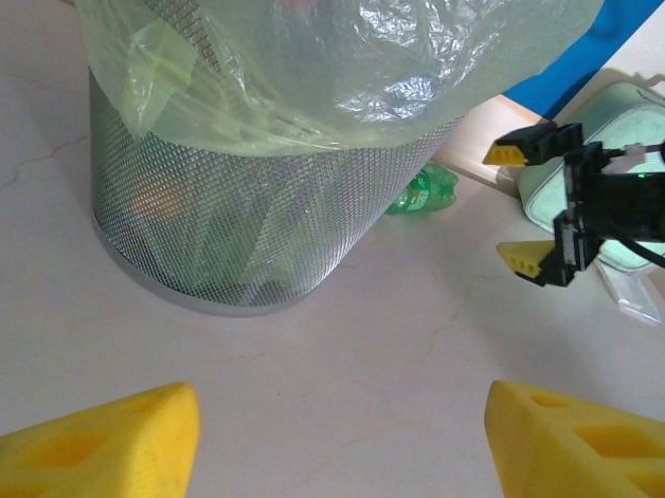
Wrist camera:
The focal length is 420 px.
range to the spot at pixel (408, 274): 45cm
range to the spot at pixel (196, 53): 17cm
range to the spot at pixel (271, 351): 32cm
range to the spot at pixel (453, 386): 37cm
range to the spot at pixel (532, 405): 8cm
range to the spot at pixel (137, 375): 26cm
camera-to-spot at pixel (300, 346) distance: 33cm
